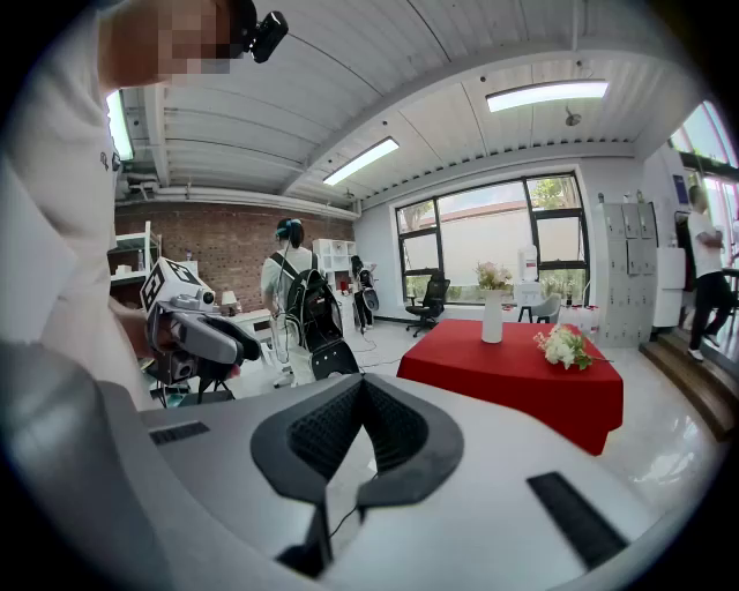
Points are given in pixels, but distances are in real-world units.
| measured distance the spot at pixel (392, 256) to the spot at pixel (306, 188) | 7.4 feet |
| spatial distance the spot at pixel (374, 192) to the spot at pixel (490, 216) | 7.9 feet |
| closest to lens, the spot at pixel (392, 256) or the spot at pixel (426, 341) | The spot at pixel (426, 341) |
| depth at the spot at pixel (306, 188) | 10.0 feet |
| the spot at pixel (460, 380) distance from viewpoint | 1.8 feet |
